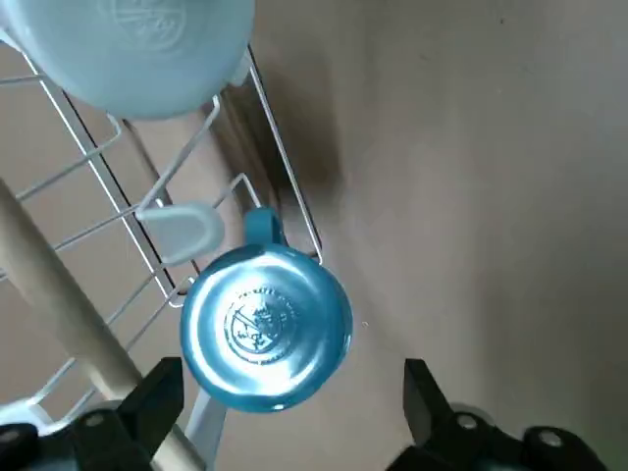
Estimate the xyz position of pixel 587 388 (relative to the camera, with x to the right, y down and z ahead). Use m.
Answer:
(0.271, 0.147, 0.377)

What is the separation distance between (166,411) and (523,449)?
10.6 cm

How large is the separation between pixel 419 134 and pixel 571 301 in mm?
209

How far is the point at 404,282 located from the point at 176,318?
7.89 inches

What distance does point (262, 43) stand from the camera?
0.241 m

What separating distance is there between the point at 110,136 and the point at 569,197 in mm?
341

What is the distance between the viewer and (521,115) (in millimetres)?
262

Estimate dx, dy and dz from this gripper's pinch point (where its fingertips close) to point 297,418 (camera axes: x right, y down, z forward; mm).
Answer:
(-10, 133, 235)

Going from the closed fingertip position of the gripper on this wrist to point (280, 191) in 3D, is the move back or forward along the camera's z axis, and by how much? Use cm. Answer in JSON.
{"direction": "forward", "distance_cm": 12.8}

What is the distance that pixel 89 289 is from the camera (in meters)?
0.320

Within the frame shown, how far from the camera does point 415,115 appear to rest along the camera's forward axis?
0.857 ft

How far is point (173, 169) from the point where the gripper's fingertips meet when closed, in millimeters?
156

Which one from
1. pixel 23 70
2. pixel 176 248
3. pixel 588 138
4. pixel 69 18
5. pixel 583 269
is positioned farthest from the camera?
pixel 583 269

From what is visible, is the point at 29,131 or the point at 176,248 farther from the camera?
the point at 29,131

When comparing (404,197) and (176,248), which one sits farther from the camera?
(404,197)

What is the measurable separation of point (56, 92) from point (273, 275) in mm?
217

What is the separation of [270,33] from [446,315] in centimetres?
26.3

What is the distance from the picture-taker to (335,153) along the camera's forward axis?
0.894 feet

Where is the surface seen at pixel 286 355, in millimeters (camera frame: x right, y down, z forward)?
(-12, 45, 148)

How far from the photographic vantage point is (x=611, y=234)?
0.303 m

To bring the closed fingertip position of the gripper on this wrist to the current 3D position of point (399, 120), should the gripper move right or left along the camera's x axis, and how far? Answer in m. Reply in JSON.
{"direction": "right", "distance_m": 0.066}

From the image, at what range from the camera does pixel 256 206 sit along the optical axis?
0.938 feet

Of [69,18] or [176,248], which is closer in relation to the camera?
[69,18]

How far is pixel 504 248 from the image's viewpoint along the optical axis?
0.307 metres

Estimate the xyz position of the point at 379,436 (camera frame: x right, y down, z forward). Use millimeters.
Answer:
(68, 209, 404)

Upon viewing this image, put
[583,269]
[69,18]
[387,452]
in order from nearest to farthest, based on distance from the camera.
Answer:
[69,18] < [583,269] < [387,452]

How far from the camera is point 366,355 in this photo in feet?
1.165
